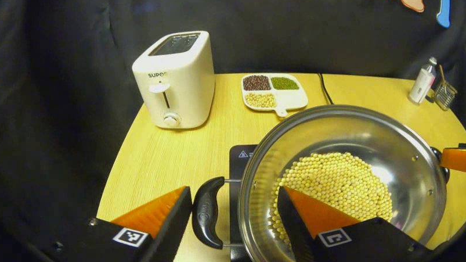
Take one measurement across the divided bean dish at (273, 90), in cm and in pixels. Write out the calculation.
True size ≈ 15.3 cm
Edge pixels: (242, 95), (306, 95)
Size in pixels = 306 - 242 = 64 px
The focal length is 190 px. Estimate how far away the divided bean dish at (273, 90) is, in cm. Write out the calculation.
Distance from the camera = focal length * true size / size in pixels = 190 * 15.3 / 64 = 45.4 cm
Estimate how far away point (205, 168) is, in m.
0.292
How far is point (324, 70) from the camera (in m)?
0.539
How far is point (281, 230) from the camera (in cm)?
14.9
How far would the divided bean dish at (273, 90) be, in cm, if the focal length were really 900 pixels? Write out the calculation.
Distance from the camera = focal length * true size / size in pixels = 900 * 15.3 / 64 = 215.2 cm
